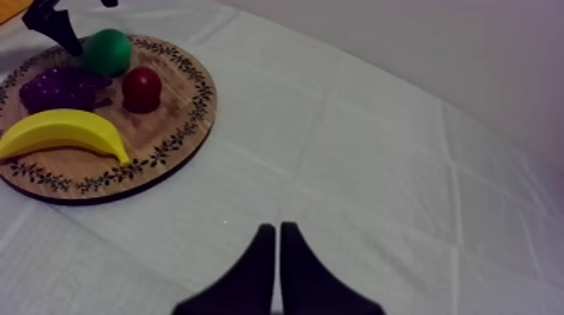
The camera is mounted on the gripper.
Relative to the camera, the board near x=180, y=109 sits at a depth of 14 inches.
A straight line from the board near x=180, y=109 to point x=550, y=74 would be 27 inches long.
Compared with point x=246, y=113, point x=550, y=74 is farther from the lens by 4 inches.
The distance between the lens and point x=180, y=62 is 17 inches.
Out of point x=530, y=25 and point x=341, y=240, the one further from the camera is point x=530, y=25.
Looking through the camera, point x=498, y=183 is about 18 inches away.
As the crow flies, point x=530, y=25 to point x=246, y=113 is 22 inches.
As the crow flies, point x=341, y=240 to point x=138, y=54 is 15 inches.
